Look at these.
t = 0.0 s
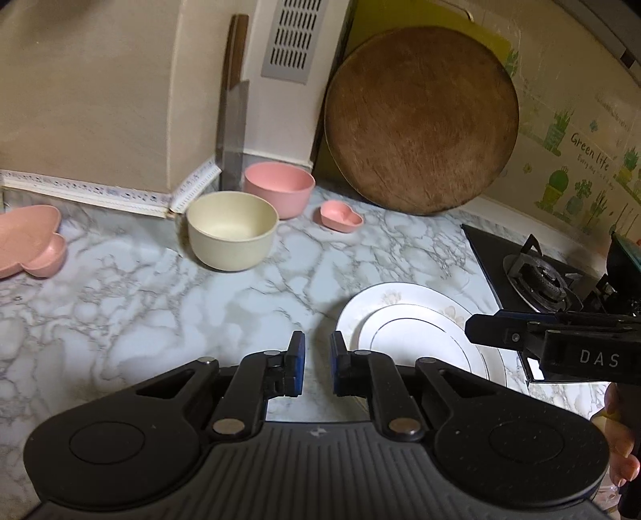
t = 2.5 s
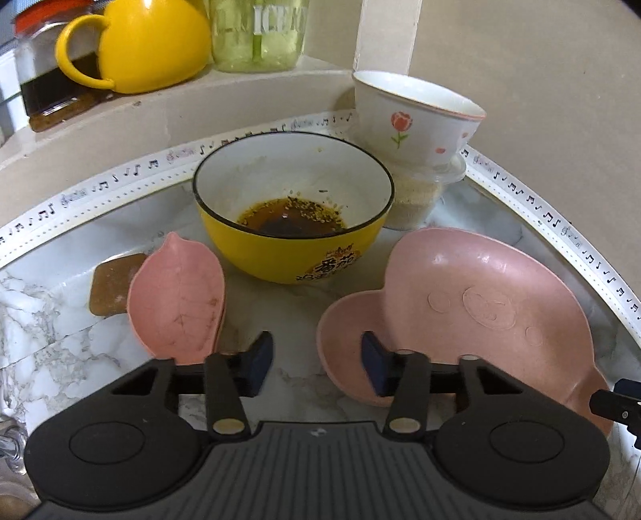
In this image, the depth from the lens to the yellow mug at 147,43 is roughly 5.3 inches.
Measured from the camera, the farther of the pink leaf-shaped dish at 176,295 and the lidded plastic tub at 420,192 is the lidded plastic tub.
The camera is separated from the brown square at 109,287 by 7.1 inches.
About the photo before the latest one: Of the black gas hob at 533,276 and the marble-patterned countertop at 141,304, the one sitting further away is the black gas hob.
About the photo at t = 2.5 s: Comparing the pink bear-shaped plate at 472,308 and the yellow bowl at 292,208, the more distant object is the yellow bowl.
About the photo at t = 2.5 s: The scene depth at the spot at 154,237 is 8.5 inches.
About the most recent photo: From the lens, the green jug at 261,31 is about 7.2 inches away.
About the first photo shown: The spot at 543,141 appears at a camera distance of 21.3 inches.
